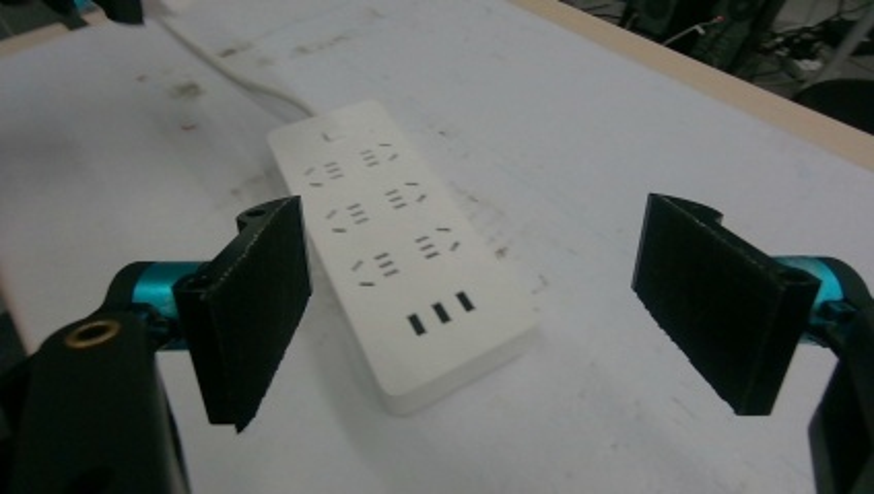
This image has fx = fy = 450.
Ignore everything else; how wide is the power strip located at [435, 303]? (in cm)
8.3 cm.

